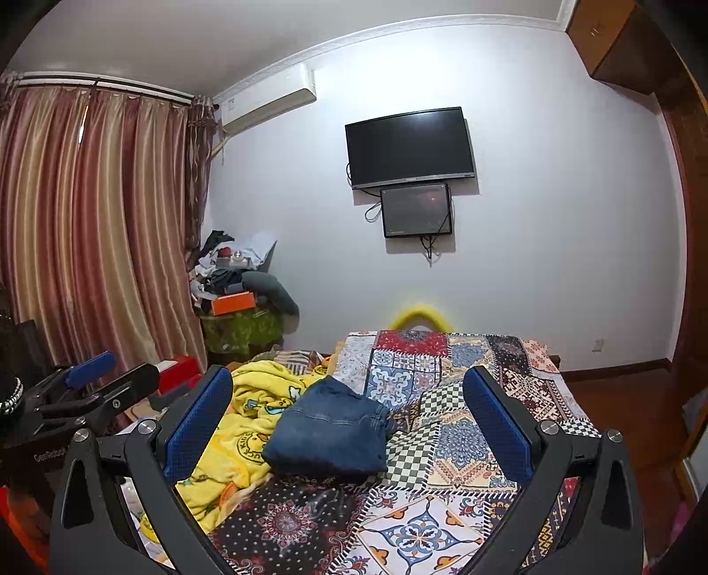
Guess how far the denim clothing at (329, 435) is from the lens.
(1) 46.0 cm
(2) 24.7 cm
(1) 46.0 cm
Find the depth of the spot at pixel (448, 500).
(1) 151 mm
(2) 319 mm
(2) 319 mm
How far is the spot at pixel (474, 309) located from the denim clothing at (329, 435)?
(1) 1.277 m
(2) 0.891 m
(1) 1.277 m
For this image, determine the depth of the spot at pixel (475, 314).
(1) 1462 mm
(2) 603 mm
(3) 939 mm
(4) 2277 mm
(1) 1462 mm
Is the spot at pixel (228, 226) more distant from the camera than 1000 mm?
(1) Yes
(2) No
(1) Yes
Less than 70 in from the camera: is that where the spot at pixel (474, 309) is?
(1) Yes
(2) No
(1) Yes
